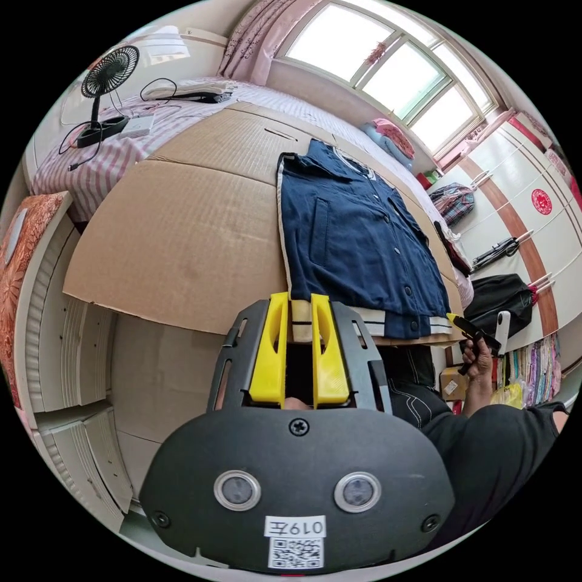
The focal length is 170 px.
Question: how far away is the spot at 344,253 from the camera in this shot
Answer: 33 cm

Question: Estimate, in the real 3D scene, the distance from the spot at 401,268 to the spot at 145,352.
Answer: 61 cm

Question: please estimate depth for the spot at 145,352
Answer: 21 cm

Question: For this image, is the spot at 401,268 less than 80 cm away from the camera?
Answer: yep

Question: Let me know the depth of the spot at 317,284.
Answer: 28 cm

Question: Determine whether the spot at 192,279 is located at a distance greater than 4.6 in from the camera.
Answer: yep

